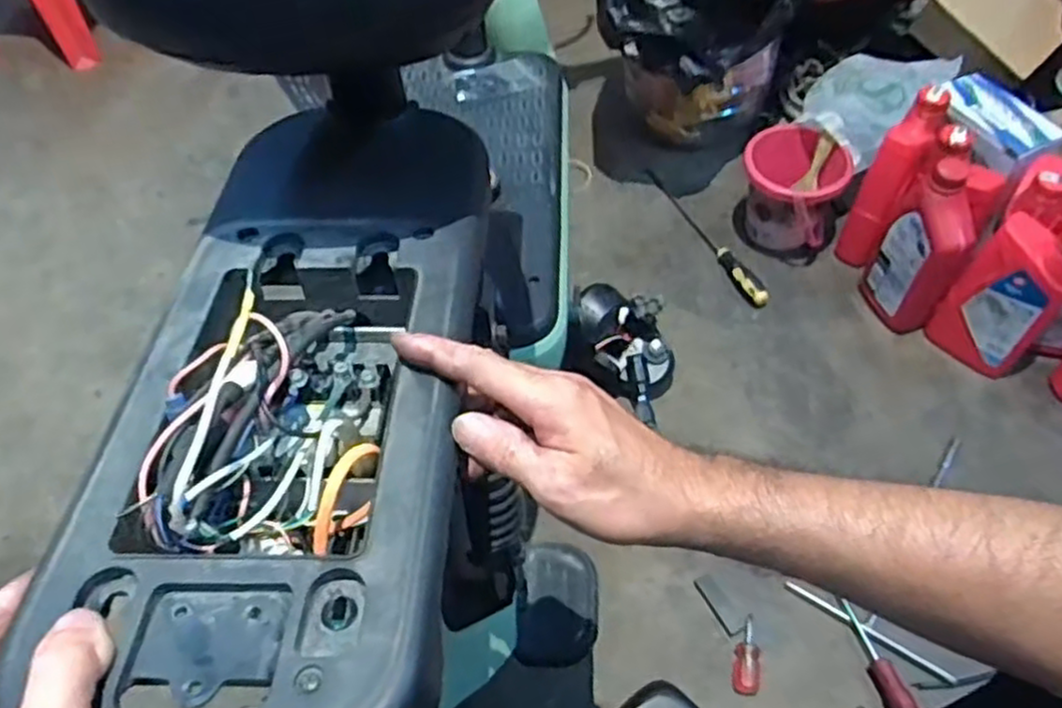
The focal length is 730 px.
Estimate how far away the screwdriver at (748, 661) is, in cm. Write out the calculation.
Edge pixels: (749, 615), (749, 696)
Actual span across the line of sight ≈ 8.7 cm
Span in the image = 696 − 615 = 81 px
Distance from the camera = focal length × actual span / span in the image = 730 × 8.7 / 81 = 78.4 cm
